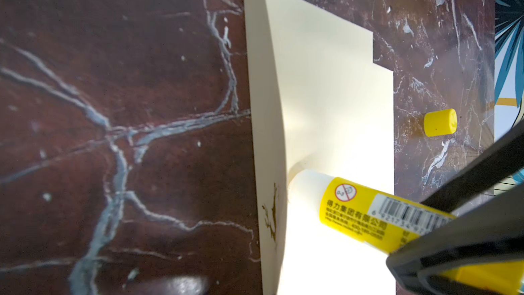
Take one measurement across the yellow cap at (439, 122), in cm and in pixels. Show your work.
True size ≈ 2.5 cm
Edge pixels: (438, 111), (442, 135)
Size in pixels = √((442 − 438)² + (135 − 111)²) = 24 px
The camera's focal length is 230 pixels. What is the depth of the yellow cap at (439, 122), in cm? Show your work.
Distance from the camera = focal length × true size ÷ size in pixels = 230 × 2.5 ÷ 24 = 24.0 cm
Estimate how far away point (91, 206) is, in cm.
7.6
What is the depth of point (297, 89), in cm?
13.3
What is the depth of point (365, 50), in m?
0.18
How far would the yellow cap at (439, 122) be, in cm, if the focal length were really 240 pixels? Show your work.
Distance from the camera = focal length × true size ÷ size in pixels = 240 × 2.5 ÷ 24 = 25.0 cm
